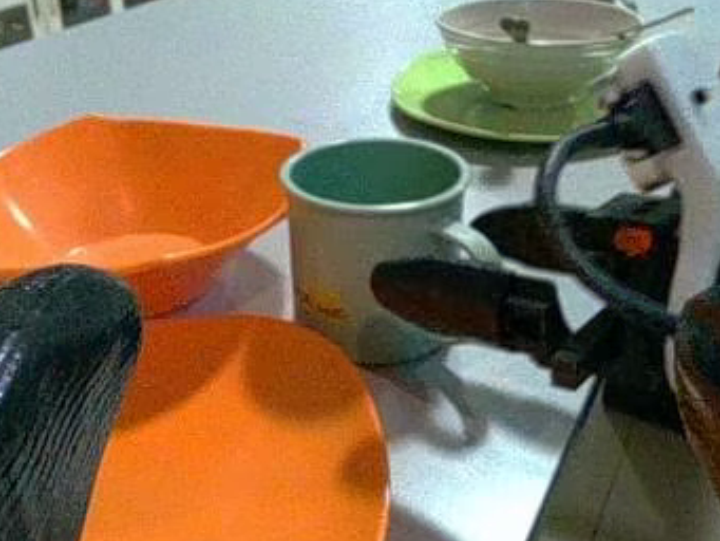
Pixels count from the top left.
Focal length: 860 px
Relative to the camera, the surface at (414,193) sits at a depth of 0.404 metres.
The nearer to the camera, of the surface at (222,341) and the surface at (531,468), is the surface at (531,468).
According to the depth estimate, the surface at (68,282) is 0.089 metres from the camera.
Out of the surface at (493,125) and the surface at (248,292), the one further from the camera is the surface at (493,125).
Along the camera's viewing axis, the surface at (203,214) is 0.475 metres out.
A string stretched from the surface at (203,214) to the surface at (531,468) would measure 0.241 metres.
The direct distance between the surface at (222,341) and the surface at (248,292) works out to 0.054 metres.
